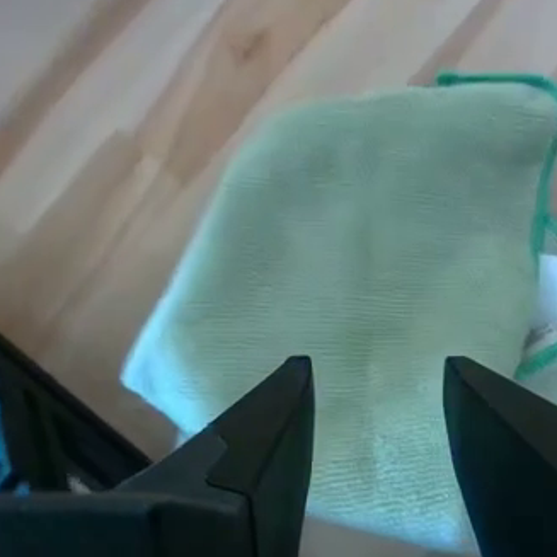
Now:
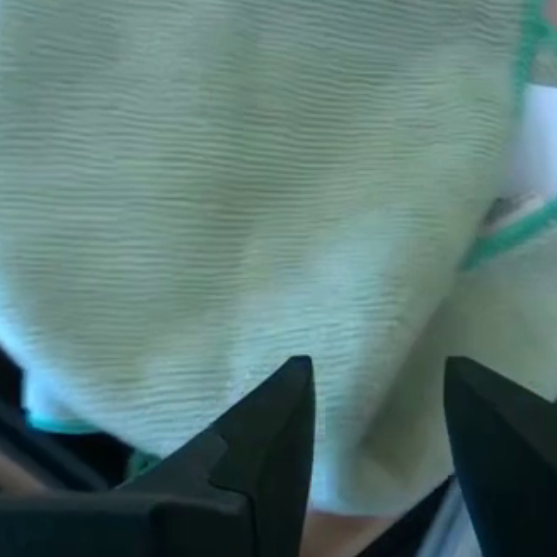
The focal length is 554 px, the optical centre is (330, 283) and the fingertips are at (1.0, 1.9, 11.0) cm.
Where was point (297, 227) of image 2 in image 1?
[401, 358]
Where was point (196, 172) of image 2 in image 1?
[336, 324]
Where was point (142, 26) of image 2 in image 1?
[302, 232]
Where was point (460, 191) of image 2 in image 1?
[505, 327]
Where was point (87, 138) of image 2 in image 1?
[269, 305]
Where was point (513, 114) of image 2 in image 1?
[534, 275]
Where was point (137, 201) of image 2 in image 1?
[299, 345]
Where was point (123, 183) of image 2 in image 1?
[290, 333]
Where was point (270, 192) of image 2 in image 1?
[383, 335]
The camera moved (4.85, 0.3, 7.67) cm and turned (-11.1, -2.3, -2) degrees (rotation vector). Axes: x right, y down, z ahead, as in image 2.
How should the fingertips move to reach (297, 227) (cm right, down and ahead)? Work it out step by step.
Match in image 1: (401, 358)
Lens distortion: small
Without the rotation = (401, 358) rotated by (11.1, 2.3, 2) degrees = (422, 253)
Disparity in x = 422 - 297 = 125 px
Pixels from centre = 422 - 330 = 92 px
Depth = (focal length * move right - pixels from centre * move ahead) / disparity = (554 * 4.85 - 92 * 7.67) / 125 = (2686.9 - 705.64) / 125 = 1981.26 / 125 = 15.9 cm
Right of the camera = (x - centre x) * depth / focal length = (297 - 330) * 15.9 / 554 = -0.9 cm
Down from the camera = (y - centre y) * depth / focal length = (227 - 283) * 15.9 / 554 = -1.6 cm
Offset = (right, down, depth) - fingertips = (-0.9, -1.6, 15.9) - (1.0, 1.9, 11.0) = (-1.9, -3.5, 4.9) cm
If I closed now, would that point be between the fingertips? no
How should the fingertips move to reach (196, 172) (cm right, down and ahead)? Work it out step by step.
Match in image 1: (336, 324)
Lens distortion: small
Without the rotation = (336, 324) rotated by (11.1, 2.3, 2) degrees = (359, 217)
Disparity in x = 359 - 196 = 163 px
Pixels from centre = 359 - 330 = 29 px
Depth = (focal length * move right - pixels from centre * move ahead) / disparity = (554 * 4.85 - 29 * 7.67) / 163 = (2686.9 - 222.43) / 163 = 2464.47 / 163 = 15.1 cm
Right of the camera = (x - centre x) * depth / focal length = (196 - 330) * 15.1 / 554 = -3.7 cm
Down from the camera = (y - centre y) * depth / focal length = (172 - 283) * 15.1 / 554 = -3.0 cm
Offset = (right, down, depth) - fingertips = (-3.7, -3.0, 15.1) - (1.0, 1.9, 11.0) = (-4.7, -4.9, 4.1) cm
If I closed now, would that point be between the fingertips? no
